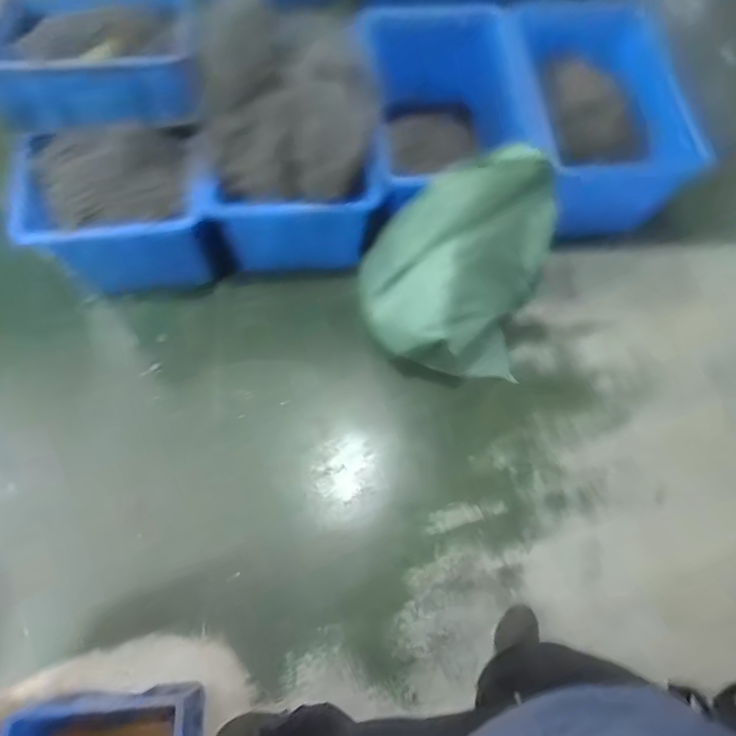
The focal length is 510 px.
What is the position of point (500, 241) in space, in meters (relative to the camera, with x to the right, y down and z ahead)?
(0.338, -0.323, 1.286)

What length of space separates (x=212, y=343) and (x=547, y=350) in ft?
3.15

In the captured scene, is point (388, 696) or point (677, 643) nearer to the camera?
point (677, 643)

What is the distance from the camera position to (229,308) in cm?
138.4

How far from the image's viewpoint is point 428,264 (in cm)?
130.6

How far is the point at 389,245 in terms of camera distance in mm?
1327

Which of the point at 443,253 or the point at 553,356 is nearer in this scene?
the point at 443,253

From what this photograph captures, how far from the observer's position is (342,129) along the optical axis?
1.20 meters

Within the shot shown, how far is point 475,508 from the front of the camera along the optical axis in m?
1.32

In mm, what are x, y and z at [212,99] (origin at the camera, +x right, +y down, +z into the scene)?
(-362, -625, 1179)

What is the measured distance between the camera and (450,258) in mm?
1282

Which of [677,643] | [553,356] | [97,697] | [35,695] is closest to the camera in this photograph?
[677,643]

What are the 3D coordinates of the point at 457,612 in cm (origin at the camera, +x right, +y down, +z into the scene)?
(21.9, 60.0, 124.3)

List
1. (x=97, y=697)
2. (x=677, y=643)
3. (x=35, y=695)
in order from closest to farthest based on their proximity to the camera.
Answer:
(x=677, y=643) → (x=97, y=697) → (x=35, y=695)

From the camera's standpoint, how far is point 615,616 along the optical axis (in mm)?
1170

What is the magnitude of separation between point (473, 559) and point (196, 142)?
48.66 inches

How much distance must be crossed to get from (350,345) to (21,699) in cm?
111.5

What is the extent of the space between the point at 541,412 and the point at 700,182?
2.517 ft

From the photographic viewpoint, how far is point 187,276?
1362 mm

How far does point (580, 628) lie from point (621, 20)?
159.8 centimetres

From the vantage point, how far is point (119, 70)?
115.5 cm

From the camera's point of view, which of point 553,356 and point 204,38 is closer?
point 204,38

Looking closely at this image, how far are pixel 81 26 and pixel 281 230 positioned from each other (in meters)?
0.60
